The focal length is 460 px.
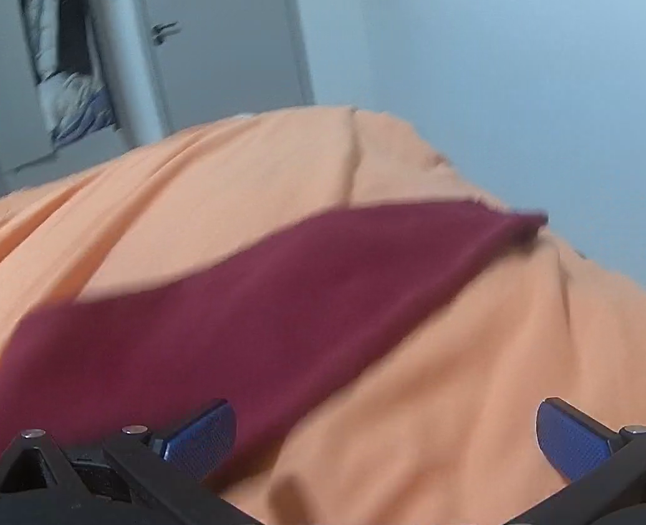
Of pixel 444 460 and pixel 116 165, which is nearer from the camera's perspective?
pixel 444 460

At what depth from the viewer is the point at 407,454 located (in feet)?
0.457

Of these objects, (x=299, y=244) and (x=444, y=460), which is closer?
(x=444, y=460)

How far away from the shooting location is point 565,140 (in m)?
1.263

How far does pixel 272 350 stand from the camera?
0.620 feet

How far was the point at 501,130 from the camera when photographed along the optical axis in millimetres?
1578

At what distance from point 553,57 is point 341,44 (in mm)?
1659

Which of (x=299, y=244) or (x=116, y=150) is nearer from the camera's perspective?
(x=299, y=244)

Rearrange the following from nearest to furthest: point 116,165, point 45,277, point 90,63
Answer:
point 45,277
point 116,165
point 90,63

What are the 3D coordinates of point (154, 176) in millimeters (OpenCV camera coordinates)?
(-185, -94, 482)

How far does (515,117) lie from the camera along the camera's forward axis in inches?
57.92

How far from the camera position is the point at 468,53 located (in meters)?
1.596

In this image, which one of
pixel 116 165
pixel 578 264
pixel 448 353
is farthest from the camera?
pixel 116 165

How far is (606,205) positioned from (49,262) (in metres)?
1.349

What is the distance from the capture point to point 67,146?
7.833ft

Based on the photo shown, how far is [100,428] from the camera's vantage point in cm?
13.3

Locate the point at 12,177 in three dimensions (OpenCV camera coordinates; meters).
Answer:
(-1.915, -0.537, 2.347)

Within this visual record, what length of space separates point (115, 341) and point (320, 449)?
109 millimetres

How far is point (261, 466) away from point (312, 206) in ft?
0.709

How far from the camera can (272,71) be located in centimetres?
257.0

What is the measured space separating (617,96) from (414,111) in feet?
4.263

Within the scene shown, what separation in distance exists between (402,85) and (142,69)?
145.8cm

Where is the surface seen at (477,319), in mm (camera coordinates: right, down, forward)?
(65, 24, 188)
